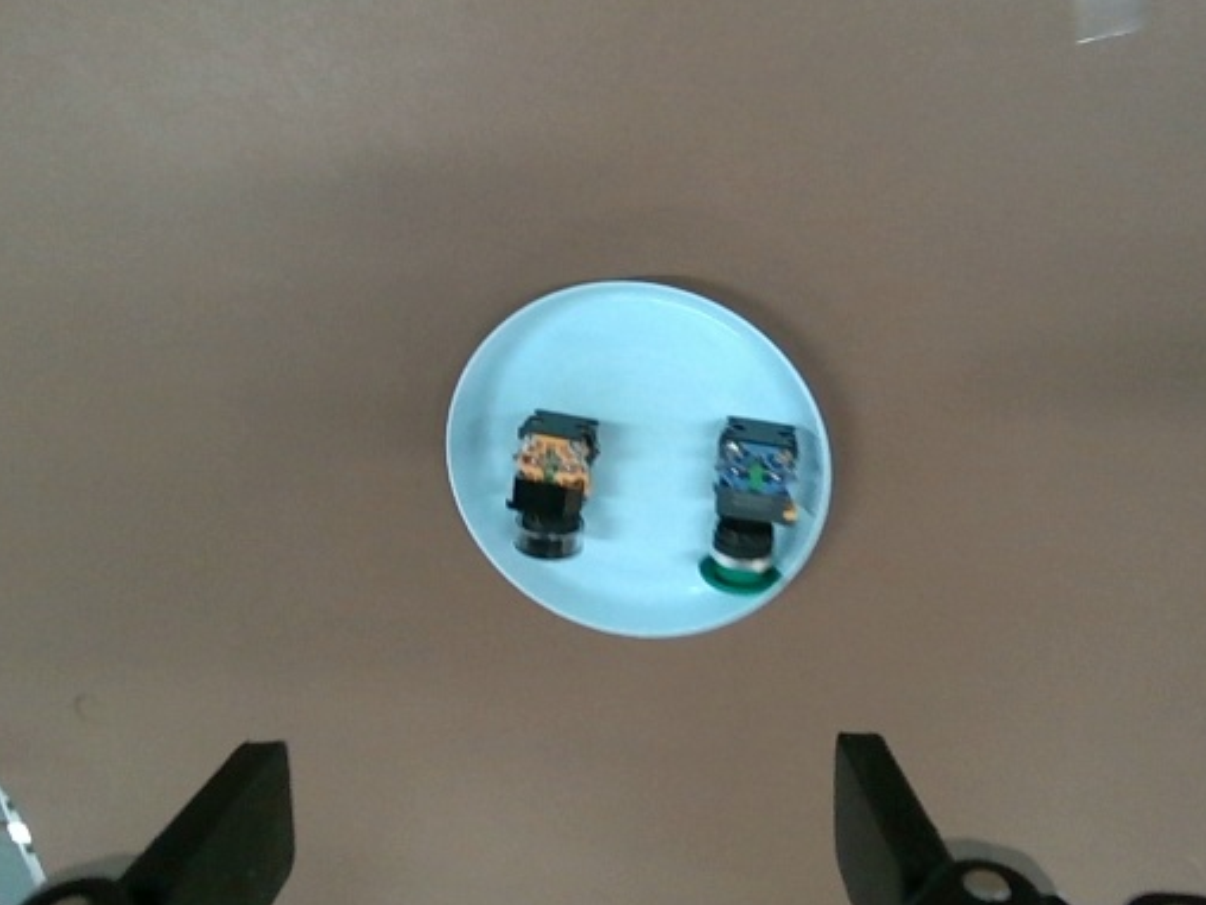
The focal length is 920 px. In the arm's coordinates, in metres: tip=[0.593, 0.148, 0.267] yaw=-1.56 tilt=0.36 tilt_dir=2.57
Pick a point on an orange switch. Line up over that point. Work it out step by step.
Orange switch: pixel (551, 485)
Spot straight below the gripper: (723, 318)
Error right in the picture ≈ -0.077 m
Error up in the picture ≈ -0.078 m
Picture right, in the arm's axes = (cos(yaw), sin(yaw)) = (cos(-1.56), sin(-1.56)) = (0.011, -1.000)
Picture up, in the arm's axes = (-sin(yaw), cos(yaw)) = (1.000, 0.011)
Move = error right × picture right + error up × picture up = -0.077 × (0.011, -1.000) + (-0.078) × (1.000, 0.011) = (-0.079, 0.076) m
Target = tip + move = (0.593, 0.148) + (-0.079, 0.076) = (0.514, 0.224) m
Length of the move = √((-0.079)² + 0.076²) = 0.110 m
Lined up to begin with (within 0.02 m)? 0.110 ≥ 0.02, so no
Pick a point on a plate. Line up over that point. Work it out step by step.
Plate: pixel (639, 336)
Spot straight below the gripper: (723, 318)
Error right in the picture ≈ -0.039 m
Error up in the picture ≈ -0.013 m
Picture right, in the arm's axes = (cos(yaw), sin(yaw)) = (cos(-1.56), sin(-1.56)) = (0.011, -1.000)
Picture up, in the arm's axes = (-sin(yaw), cos(yaw)) = (1.000, 0.011)
Move = error right × picture right + error up × picture up = -0.039 × (0.011, -1.000) + (-0.013) × (1.000, 0.011) = (-0.013, 0.039) m
Target = tip + move = (0.593, 0.148) + (-0.013, 0.039) = (0.580, 0.187) m
Length of the move = √((-0.013)² + 0.039²) = 0.041 m
Lined up to begin with (within 0.02 m)? 0.041 ≥ 0.02, so no
